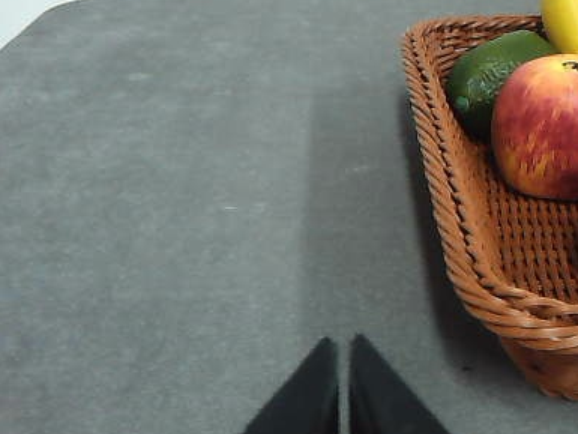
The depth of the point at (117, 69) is 21.7 in.
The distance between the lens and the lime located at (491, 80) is 14.7 in.
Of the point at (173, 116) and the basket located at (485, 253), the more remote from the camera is the point at (173, 116).
